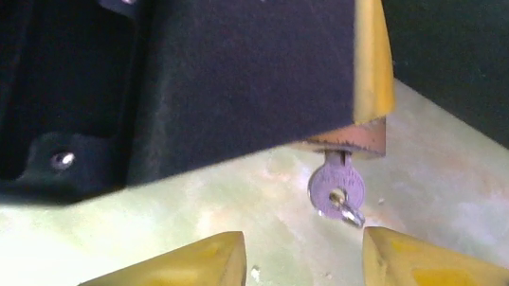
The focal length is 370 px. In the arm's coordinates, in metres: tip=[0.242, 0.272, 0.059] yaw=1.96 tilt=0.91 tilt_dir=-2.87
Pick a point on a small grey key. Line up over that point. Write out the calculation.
Small grey key: at (334, 188)
Where the gripper would land: (284, 260)
Gap right in the image ≈ 0.007 m
Gap up in the image ≈ 0.013 m
Image right, in the arm's axes = (cos(yaw), sin(yaw)) = (cos(1.96), sin(1.96)) = (-0.379, 0.925)
Image up, in the arm's axes = (-sin(yaw), cos(yaw)) = (-0.925, -0.379)
Move = gap right × image right + gap up × image up = 0.007 × (-0.379, 0.925) + 0.013 × (-0.925, -0.379) = (-0.015, 0.002) m
Goal = tip + move = (0.242, 0.272) + (-0.015, 0.002) = (0.227, 0.274) m
Length of the move = √((-0.015)² + 0.002²) = 0.015 m
Lined up before moving (within 0.02 m)? 0.015 < 0.02, so yes
